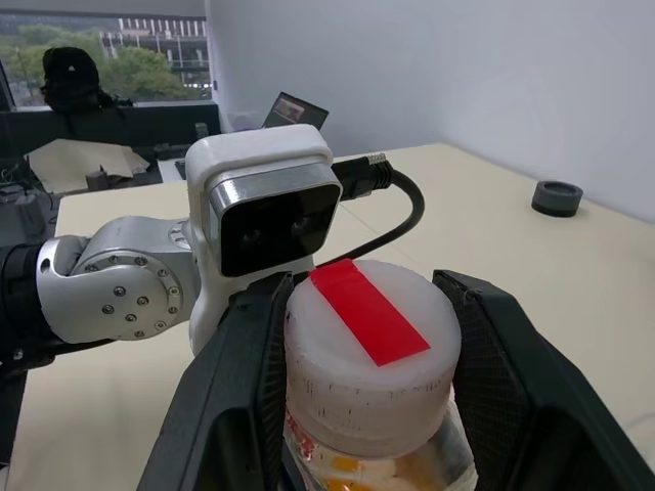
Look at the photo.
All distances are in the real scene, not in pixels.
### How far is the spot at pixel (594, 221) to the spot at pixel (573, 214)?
2.9 centimetres.

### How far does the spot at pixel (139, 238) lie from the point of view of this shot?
20.7 centimetres.

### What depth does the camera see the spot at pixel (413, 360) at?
7.6 centimetres.

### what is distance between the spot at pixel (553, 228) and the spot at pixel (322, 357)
60.0 centimetres.

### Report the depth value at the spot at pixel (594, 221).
59.6 centimetres.

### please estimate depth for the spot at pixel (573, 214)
60.9 centimetres.

